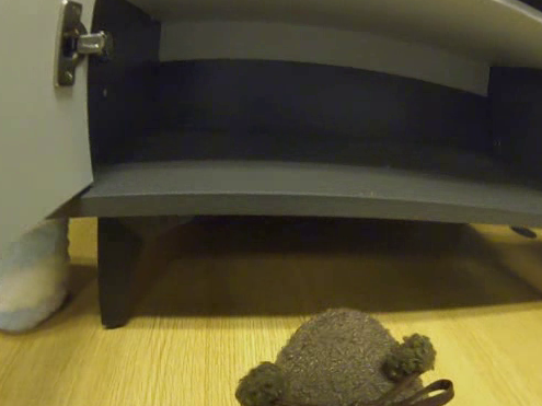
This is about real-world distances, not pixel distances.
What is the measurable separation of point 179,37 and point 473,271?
1.677 feet

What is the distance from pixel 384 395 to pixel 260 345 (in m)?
0.151

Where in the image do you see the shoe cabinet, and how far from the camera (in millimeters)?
(337, 192), 235 millimeters

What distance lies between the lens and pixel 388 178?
0.903ft

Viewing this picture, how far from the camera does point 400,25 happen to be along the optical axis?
14.74 inches

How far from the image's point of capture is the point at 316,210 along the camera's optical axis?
0.233m

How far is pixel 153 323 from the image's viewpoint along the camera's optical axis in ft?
0.872

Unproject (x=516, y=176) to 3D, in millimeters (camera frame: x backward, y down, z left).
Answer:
(-357, -54, -297)

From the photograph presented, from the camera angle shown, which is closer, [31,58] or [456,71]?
[31,58]

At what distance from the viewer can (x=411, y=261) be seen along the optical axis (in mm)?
387

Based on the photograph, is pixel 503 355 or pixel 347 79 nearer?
pixel 503 355

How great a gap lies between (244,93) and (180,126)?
0.331ft

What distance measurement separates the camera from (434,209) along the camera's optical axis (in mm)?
234

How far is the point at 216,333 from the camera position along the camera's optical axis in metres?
0.259

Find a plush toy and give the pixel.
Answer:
[20, 285]

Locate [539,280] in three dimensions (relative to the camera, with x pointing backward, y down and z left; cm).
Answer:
(-35.8, 9.5, -35.9)

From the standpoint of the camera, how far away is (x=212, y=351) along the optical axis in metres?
0.239

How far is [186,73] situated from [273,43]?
0.124m

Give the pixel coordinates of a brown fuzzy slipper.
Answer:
[348,399]

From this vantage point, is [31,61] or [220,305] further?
[220,305]
